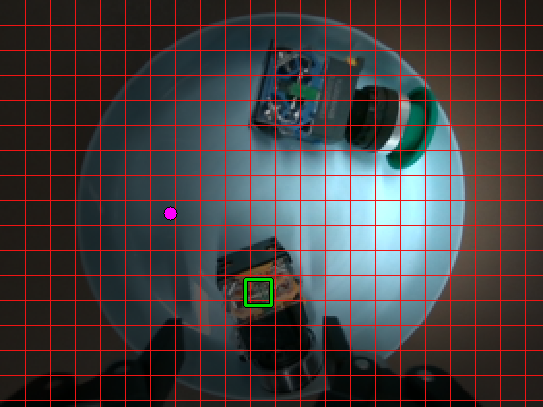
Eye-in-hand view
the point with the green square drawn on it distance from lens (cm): 15.1
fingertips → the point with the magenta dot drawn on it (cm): 7.2
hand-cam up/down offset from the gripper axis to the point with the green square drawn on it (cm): up by 2.4
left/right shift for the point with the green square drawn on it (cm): right by 0.3
